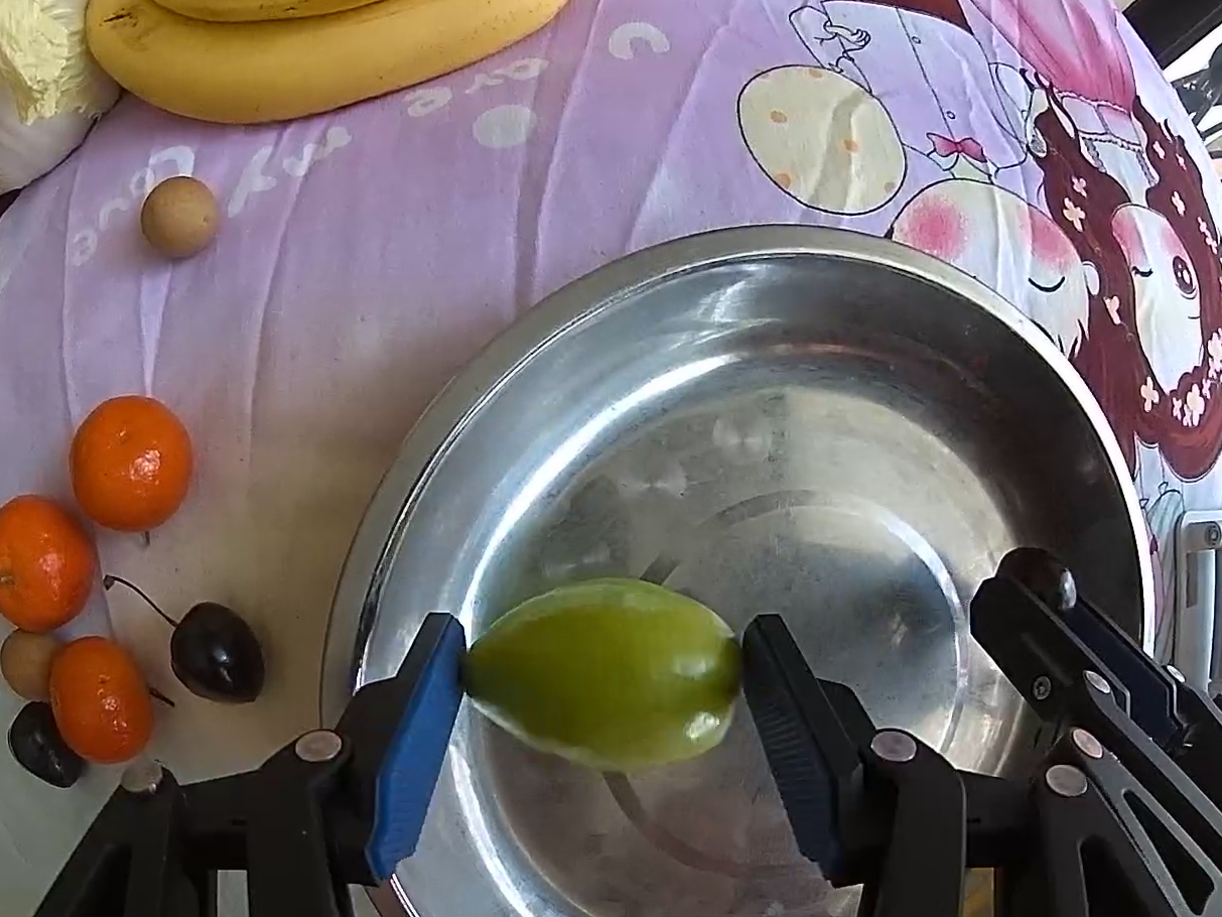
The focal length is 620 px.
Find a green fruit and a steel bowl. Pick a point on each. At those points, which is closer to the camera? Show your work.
Green fruit: pixel (607, 684), depth ~ 9.7 cm
Steel bowl: pixel (804, 302), depth ~ 14.4 cm
Comparison: 9.7 < 14.4
Answer: green fruit
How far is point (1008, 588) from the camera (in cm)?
12.4
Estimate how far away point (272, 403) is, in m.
0.15
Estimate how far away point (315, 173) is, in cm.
15.7
